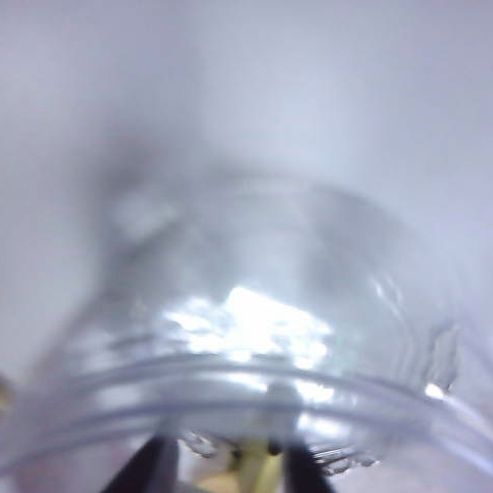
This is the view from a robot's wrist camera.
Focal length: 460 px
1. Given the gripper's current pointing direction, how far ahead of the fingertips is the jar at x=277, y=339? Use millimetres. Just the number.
31
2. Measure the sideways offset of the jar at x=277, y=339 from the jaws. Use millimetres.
9 right
